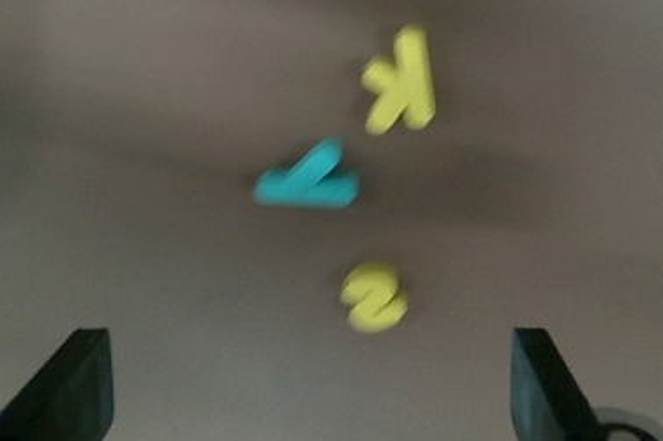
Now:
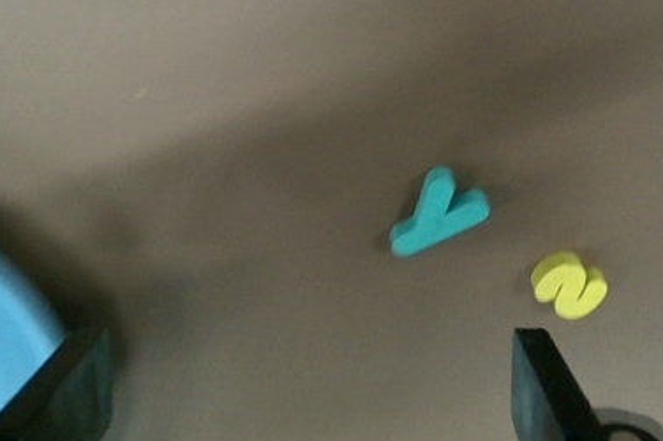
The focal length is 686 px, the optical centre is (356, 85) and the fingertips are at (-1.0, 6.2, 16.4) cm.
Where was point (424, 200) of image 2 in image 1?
[305, 162]
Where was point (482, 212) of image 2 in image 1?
[345, 198]
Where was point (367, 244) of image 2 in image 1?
[236, 175]
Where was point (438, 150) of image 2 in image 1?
[341, 127]
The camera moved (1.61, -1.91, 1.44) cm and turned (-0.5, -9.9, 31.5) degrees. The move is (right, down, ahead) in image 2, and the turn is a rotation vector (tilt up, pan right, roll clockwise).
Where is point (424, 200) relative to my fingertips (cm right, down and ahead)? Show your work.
Same point in image 1: (305, 162)
Lens distortion: small
Corrected for the turn = (305, 162) rotated by (0.5, 9.9, -31.5) degrees = (465, 140)
Parallax in y = 140 - 200 = -60 px
Pixels from centre = 140 - 85 = 55 px
Depth = (focal length · move down - pixels from centre · move ahead) / parallax = (686 · (-1.91) - 55 · 1.44) / (-60) = (-1310.26 - 79.2) / (-60) = -1389.46 / (-60) = 23.2 cm
Right of the camera = (x - centre x) · depth / focal length = (424 - 356) · 23.2 / 686 = 2.3 cm
Down from the camera = (y - centre y) · depth / focal length = (200 - 85) · 23.2 / 686 = 3.9 cm
From the fingertips = (right, down, depth) - fingertips = (2.3, 3.9, 23.2) - (-1.0, 6.2, 16.4) = (3.3, -2.3, 6.8) cm
Is that point where the fingertips would close? no
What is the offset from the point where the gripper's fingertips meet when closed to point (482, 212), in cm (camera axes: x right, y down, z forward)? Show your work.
Same point in image 1: (345, 198)
Lens distortion: small
Corrected for the turn = (345, 198) rotated by (0.5, 9.9, -31.5) degrees = (519, 151)
Parallax in y = 151 - 212 = -61 px
Pixels from centre = 151 - 85 = 66 px
Depth = (focal length · move down - pixels from centre · move ahead) / parallax = (686 · (-1.91) - 66 · 1.44) / (-61) = (-1310.26 - 95.04) / (-61) = -1405.3 / (-61) = 23.0 cm
Right of the camera = (x - centre x) · depth / focal length = (482 - 356) · 23.0 / 686 = 4.2 cm
Down from the camera = (y - centre y) · depth / focal length = (212 - 85) · 23.0 / 686 = 4.3 cm
From the fingertips = (right, down, depth) - fingertips = (4.2, 4.3, 23.0) - (-1.0, 6.2, 16.4) = (5.2, -1.9, 6.6) cm
Is that point where the fingertips would close? no
